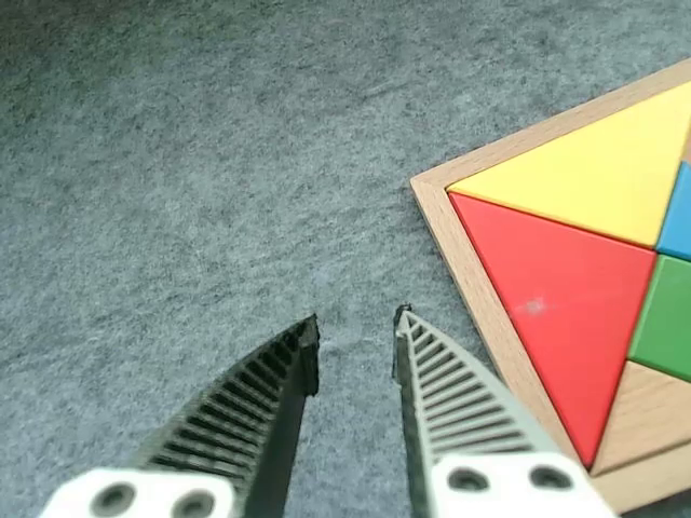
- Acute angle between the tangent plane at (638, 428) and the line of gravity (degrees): 88°
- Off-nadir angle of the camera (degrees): 26°
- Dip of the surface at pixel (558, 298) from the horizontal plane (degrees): 2°
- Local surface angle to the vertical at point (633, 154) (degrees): 89°
